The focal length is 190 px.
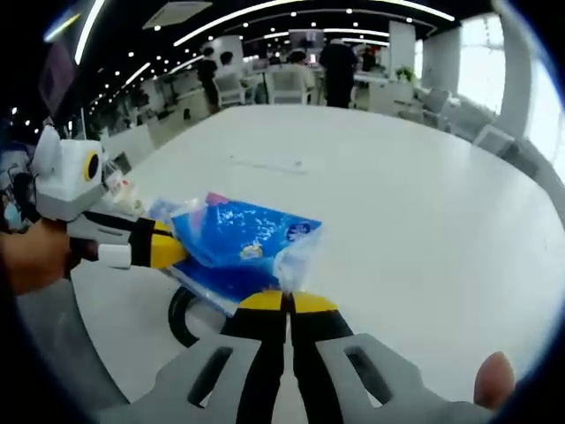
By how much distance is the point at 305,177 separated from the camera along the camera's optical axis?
0.396m

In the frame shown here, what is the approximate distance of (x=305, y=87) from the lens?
2.009 meters

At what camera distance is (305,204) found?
337 mm

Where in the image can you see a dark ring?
[179,316]

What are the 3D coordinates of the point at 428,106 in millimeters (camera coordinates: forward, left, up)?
(1699, -1931, 1389)

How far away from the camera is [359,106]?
2.518 m

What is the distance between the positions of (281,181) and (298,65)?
2315 mm

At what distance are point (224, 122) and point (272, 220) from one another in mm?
817

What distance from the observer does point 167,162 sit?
56.1 cm

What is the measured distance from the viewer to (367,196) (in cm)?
33.6

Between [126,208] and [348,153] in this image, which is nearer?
[126,208]

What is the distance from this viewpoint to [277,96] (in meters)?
2.223

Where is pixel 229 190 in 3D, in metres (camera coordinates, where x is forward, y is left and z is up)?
(0.391, 0.121, 0.040)

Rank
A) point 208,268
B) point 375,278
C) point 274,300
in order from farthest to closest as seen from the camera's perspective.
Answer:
point 375,278
point 208,268
point 274,300

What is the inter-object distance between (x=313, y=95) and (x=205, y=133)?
2085 millimetres

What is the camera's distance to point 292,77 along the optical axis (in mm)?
1941

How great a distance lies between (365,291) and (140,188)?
25.42 inches

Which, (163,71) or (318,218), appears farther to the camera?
(163,71)
